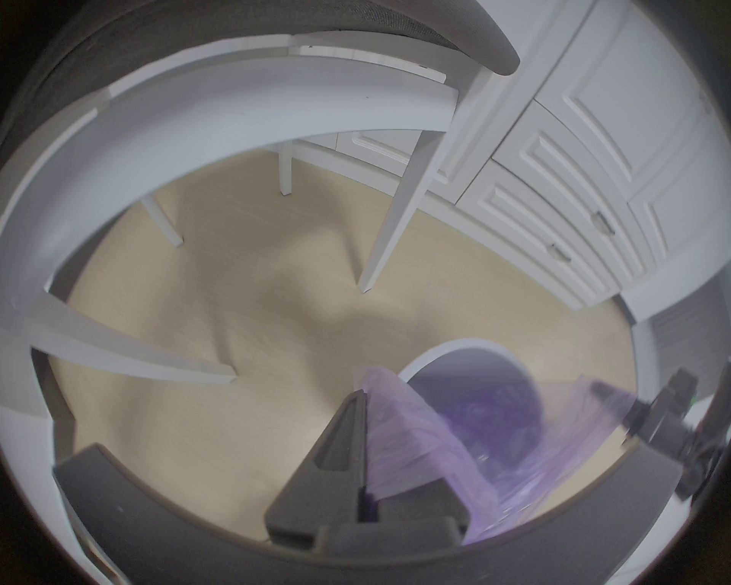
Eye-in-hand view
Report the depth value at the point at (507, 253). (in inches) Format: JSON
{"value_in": 23.7}

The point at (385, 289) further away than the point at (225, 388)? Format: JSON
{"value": true}

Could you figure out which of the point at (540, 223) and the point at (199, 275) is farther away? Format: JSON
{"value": "point at (540, 223)"}

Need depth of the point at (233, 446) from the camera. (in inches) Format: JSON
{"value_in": 10.1}

